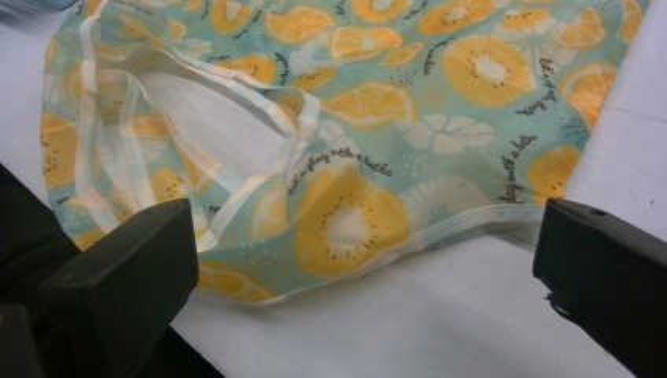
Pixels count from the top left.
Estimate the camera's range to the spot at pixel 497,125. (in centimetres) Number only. 15.0
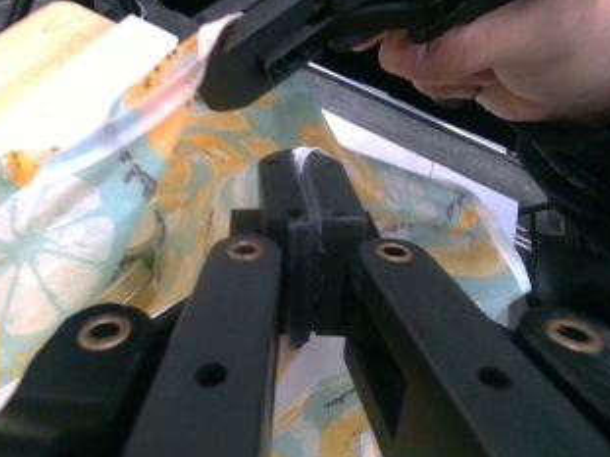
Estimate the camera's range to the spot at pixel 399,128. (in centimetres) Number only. 157.9
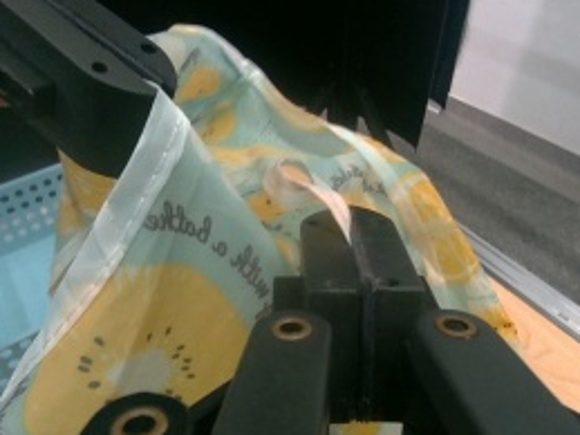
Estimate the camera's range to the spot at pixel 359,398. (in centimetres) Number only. 7.9
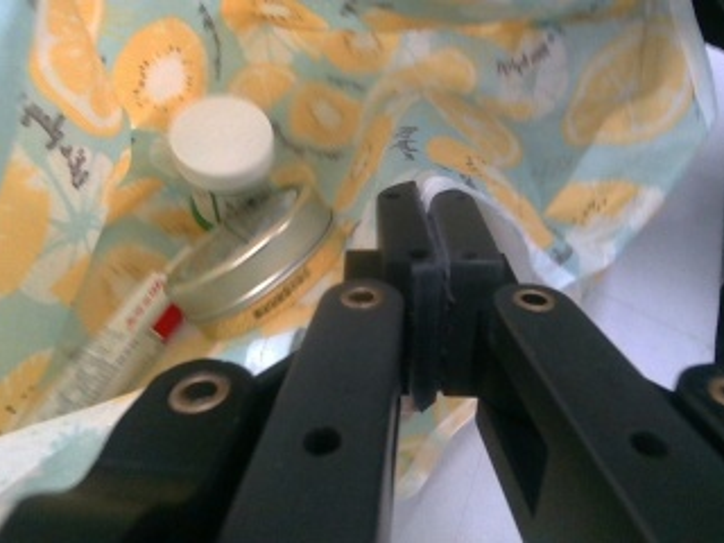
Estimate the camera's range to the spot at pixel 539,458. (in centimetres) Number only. 6.9
